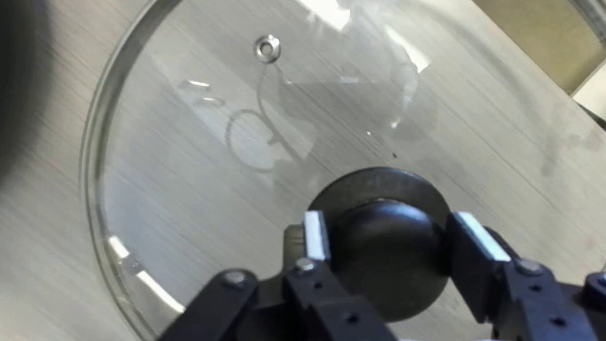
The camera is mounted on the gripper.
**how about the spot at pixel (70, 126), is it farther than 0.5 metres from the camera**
no

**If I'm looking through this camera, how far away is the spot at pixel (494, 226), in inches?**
10.5 inches

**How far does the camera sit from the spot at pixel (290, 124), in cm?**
25.5 centimetres

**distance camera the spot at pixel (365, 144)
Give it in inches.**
10.1 inches

